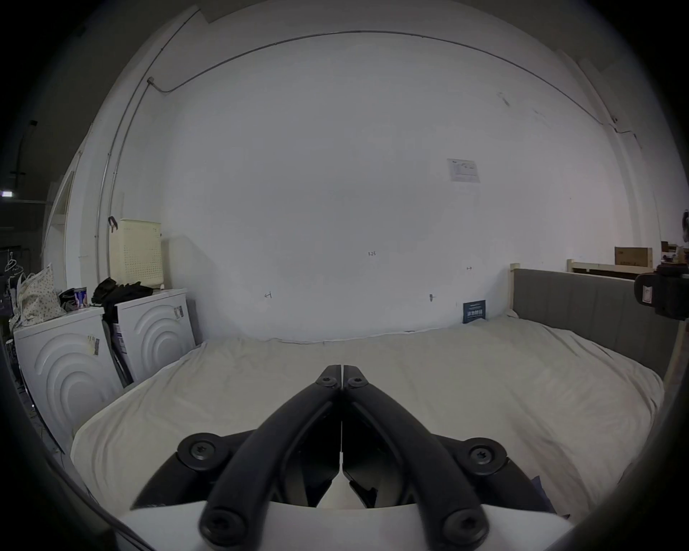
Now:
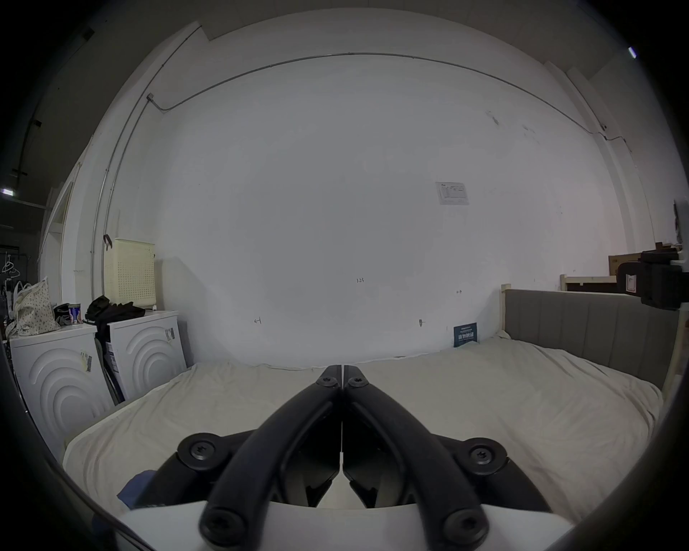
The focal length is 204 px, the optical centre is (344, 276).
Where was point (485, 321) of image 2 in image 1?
[493, 299]
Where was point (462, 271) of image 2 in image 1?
[472, 248]
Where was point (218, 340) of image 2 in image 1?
[227, 316]
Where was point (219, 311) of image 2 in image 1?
[228, 287]
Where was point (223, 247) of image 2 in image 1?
[232, 222]
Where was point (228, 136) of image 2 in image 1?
[235, 112]
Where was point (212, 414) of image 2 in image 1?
[225, 389]
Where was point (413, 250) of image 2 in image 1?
[425, 225]
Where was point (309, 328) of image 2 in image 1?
[320, 302]
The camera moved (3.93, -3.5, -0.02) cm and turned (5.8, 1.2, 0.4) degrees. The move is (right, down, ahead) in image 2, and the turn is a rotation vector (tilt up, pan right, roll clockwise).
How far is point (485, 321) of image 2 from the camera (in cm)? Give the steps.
Match in image 1: (493, 299)
Lens distortion: too large to triangulate
Depth: about 113.4 cm
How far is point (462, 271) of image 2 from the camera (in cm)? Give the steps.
Match in image 1: (472, 248)
Lens distortion: too large to triangulate
Depth: about 115.1 cm
